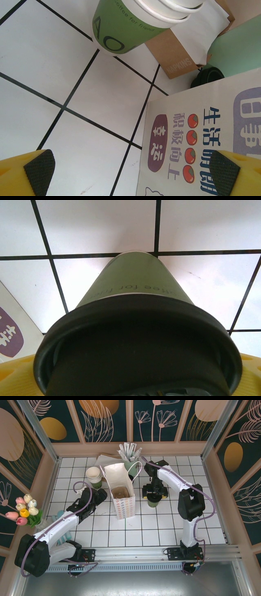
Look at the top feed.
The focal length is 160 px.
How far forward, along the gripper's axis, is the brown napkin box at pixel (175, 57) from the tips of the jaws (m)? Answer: around 0.183 meters
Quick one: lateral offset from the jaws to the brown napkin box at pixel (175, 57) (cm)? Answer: right: 6.8 centimeters
